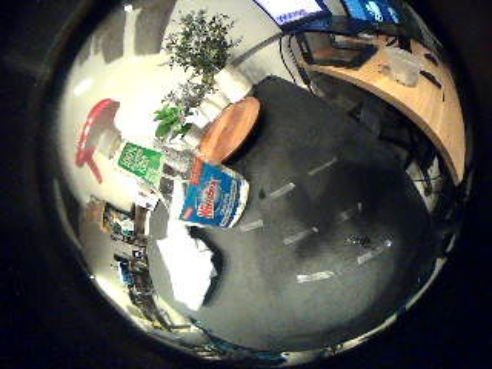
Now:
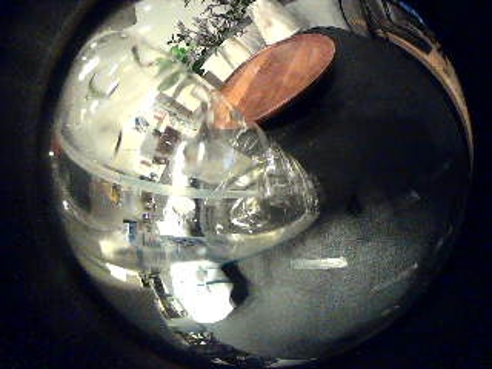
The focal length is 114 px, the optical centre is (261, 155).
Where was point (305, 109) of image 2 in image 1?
[245, 151]
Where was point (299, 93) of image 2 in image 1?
[235, 147]
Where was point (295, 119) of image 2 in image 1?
[241, 157]
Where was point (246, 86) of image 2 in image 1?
[216, 139]
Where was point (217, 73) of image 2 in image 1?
[198, 119]
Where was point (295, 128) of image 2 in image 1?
[241, 162]
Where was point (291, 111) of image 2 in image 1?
[239, 153]
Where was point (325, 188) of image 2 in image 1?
[250, 188]
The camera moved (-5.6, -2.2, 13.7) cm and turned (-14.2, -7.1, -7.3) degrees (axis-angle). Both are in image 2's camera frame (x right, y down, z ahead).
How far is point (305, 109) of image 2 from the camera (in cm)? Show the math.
Match in image 1: (245, 151)
Lens distortion: small
With the camera's turn undone = (245, 151) rotated by (14.2, 7.1, 7.3) degrees = (261, 121)
Parallax in x = 261 − 305 = -44 px
Pixels from centre = 261 − 261 = 0 px
Depth = (focal length × move right − pixels from centre × move ahead) ÷ parallax = (114 × (-5.6) − 0 × 13.7) ÷ (-44) = (-638.4 − 0) ÷ (-44) = -638.4 ÷ (-44) = 14.5 cm
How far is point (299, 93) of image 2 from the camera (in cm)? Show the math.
Match in image 1: (235, 147)
Lens distortion: too large to triangulate
Estimated depth ≈ 9.9 cm
